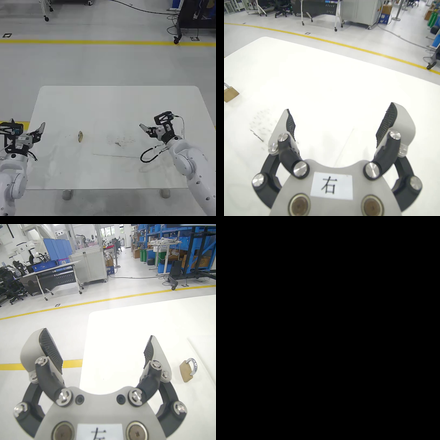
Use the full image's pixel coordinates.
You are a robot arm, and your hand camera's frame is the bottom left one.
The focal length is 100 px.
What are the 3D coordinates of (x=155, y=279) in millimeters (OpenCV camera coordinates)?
(1231, -1372, 2536)

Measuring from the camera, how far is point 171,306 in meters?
0.462

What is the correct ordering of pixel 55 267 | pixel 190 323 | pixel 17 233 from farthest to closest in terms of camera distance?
pixel 17 233 → pixel 55 267 → pixel 190 323

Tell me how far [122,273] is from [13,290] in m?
3.833

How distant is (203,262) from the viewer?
218.7cm

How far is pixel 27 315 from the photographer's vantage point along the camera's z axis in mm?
2183

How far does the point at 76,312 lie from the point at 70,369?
3.956 feet

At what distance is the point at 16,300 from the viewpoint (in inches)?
123.40

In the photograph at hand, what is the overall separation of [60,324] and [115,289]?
1556mm

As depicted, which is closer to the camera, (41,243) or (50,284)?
(50,284)

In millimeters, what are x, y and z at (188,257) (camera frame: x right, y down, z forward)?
(1612, -1483, 1847)

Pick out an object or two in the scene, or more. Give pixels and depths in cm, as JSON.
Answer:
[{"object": "padlock", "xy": [189, 370], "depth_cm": 23.3}]

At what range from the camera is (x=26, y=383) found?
1.003 metres

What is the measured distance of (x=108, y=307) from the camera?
188.6 centimetres

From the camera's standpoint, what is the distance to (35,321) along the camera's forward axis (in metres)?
1.938

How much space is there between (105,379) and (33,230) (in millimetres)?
7600

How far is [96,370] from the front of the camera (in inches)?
11.64

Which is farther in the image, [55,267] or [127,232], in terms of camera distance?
[127,232]
